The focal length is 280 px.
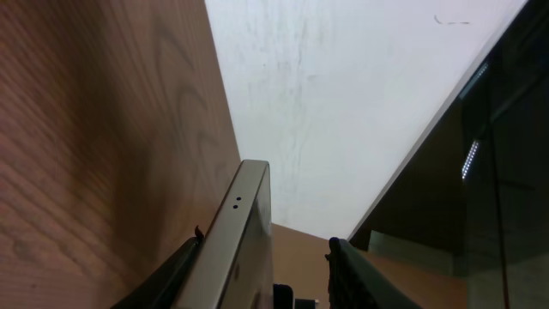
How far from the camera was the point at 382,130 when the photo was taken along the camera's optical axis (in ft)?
1.579

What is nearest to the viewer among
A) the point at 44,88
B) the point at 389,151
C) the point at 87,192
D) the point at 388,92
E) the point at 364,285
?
the point at 364,285

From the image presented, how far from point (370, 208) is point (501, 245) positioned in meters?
2.335

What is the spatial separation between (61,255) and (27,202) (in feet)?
0.249

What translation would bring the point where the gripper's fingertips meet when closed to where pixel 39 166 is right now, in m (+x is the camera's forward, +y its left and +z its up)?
(0.127, 0.190, 0.024)

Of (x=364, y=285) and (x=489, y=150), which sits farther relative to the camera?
(x=489, y=150)

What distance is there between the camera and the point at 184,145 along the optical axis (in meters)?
0.439

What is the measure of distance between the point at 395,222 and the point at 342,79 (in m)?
2.300

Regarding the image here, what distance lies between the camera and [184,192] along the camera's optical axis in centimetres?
48.3

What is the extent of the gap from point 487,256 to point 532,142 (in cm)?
101.9

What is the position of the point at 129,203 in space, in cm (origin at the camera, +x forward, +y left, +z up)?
(34.7, 18.4, -6.1)

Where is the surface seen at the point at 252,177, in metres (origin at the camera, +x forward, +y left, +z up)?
(0.119, 0.010, -0.009)

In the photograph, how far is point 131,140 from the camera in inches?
12.52

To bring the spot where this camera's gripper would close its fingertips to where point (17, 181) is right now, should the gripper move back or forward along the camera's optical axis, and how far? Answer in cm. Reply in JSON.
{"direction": "forward", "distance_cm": 11.4}

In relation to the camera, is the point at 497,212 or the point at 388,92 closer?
the point at 388,92

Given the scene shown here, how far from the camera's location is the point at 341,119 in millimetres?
491

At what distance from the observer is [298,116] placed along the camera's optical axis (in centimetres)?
52.3

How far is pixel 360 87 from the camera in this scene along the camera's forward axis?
41.9 cm

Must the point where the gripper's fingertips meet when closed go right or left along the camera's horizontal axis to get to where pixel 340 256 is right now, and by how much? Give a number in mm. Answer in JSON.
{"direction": "right", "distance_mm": 19}

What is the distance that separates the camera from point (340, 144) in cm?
55.2

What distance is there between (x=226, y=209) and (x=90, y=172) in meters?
0.241

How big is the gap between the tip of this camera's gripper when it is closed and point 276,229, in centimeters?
102.7

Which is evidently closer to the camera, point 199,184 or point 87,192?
point 87,192

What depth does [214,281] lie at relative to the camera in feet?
0.230

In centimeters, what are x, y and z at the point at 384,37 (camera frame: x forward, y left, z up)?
(34.5, -13.4, 14.6)

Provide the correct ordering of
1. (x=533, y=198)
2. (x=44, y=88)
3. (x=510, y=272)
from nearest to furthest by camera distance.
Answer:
(x=44, y=88) → (x=533, y=198) → (x=510, y=272)

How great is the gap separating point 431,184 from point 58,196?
2.603 metres
